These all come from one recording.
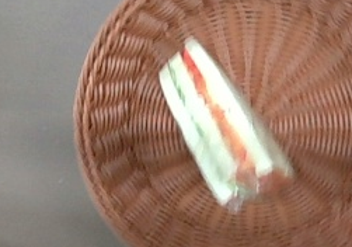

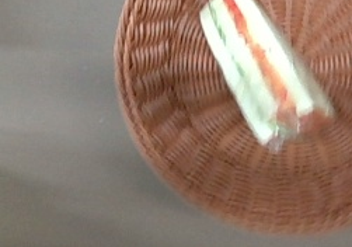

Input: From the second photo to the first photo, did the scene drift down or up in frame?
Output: down
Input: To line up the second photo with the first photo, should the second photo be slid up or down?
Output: down
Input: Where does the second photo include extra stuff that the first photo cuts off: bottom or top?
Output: bottom
